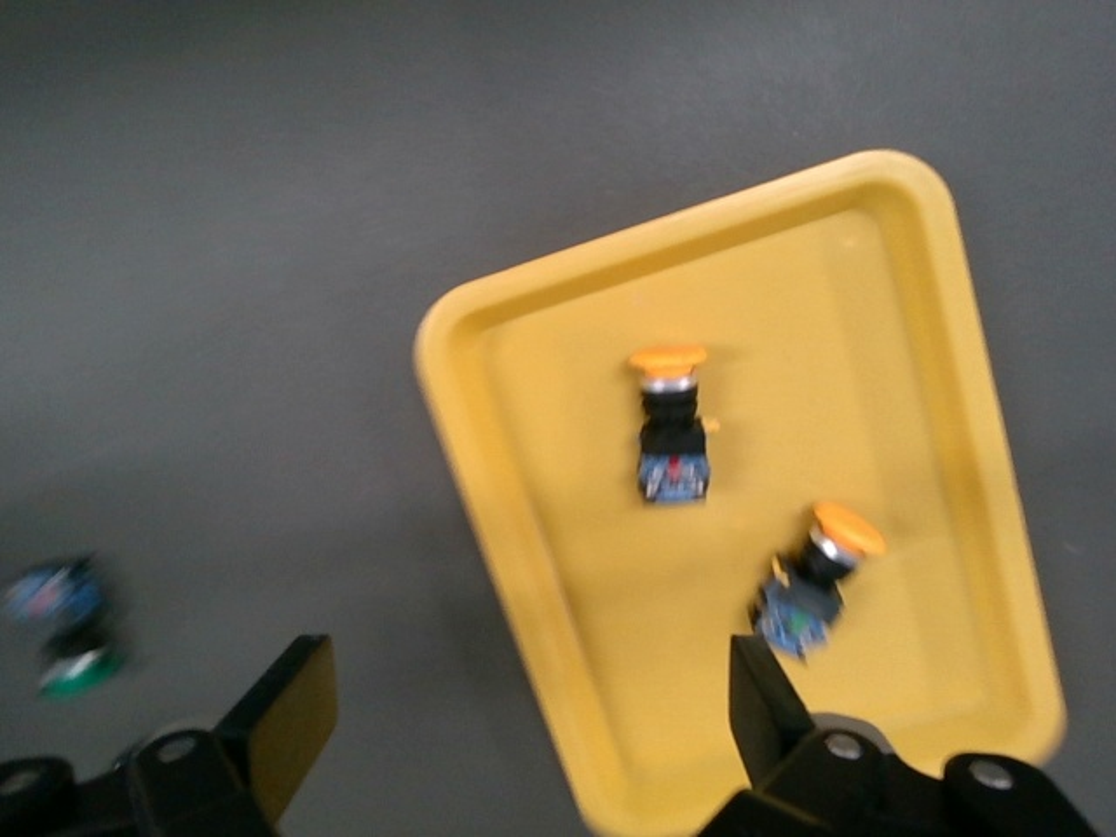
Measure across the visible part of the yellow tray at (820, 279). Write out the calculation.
True size: about 26.6 cm
Edge pixels: (487, 560), (1004, 444)
Size in pixels = sqrt((1004 - 487)^2 + (560 - 444)^2) = 530 px
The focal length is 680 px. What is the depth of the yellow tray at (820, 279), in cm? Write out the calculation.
Depth = focal length * true size / size in pixels = 680 * 26.6 / 530 = 34.1 cm
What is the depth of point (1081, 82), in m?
0.31
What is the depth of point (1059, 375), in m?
0.34
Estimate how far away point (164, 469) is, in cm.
40.6
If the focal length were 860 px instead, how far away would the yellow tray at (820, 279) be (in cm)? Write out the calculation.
Depth = focal length * true size / size in pixels = 860 * 26.6 / 530 = 43.2 cm
